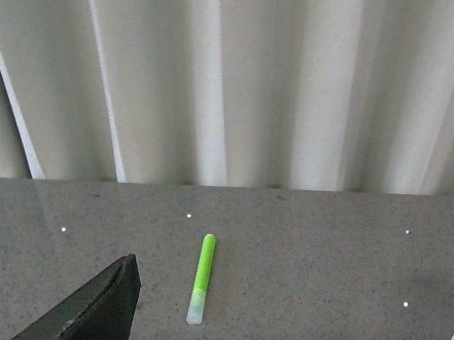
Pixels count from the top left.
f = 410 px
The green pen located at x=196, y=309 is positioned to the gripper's left.
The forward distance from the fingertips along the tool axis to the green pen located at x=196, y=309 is 0.238 metres.
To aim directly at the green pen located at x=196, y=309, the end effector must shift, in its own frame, down.
